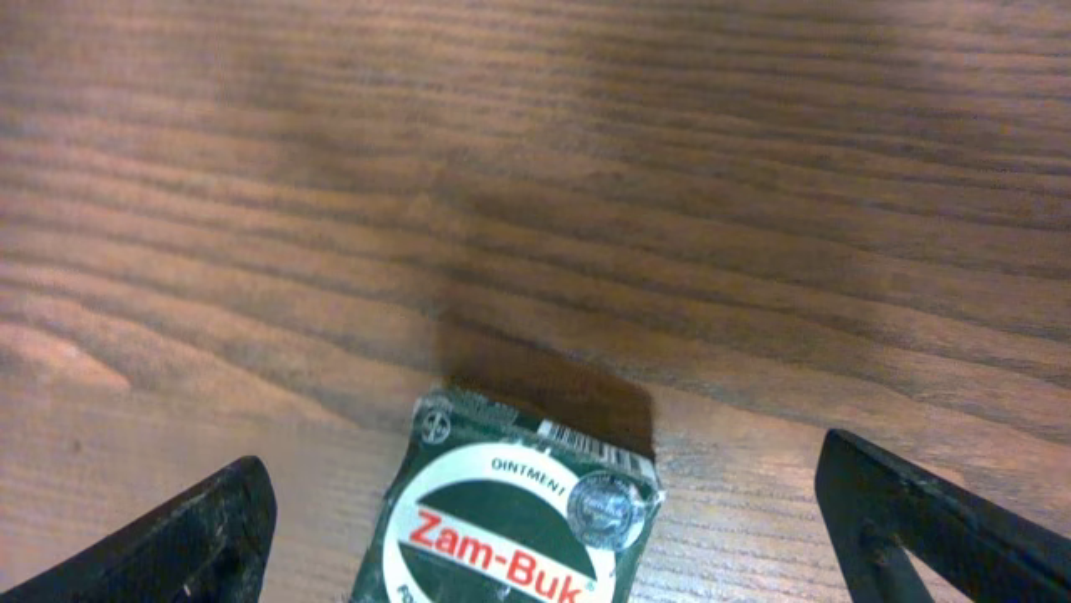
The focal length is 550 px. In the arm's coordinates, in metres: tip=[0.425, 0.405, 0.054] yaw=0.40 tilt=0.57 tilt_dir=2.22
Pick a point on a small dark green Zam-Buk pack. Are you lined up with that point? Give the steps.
Small dark green Zam-Buk pack: at (522, 505)
Spot straight below the gripper: (552, 464)
Offset right in the image ≈ -0.007 m
Offset up in the image ≈ -0.010 m
Image right, in the arm's axes = (cos(yaw), sin(yaw)) = (cos(0.40), sin(0.40)) = (0.921, 0.389)
Image up, in the arm's axes = (-sin(yaw), cos(yaw)) = (-0.389, 0.921)
Move = offset right × image right + offset up × image up = -0.007 × (0.921, 0.389) + (-0.010) × (-0.389, 0.921) = (-0.003, -0.012) m
Goal = tip + move = (0.425, 0.405) + (-0.003, -0.012) = (0.422, 0.393) m
Distance to move = √((-0.003)² + (-0.012)²) = 0.012 m
Lined up (within 0.02 m)? 0.012 < 0.02, so yes
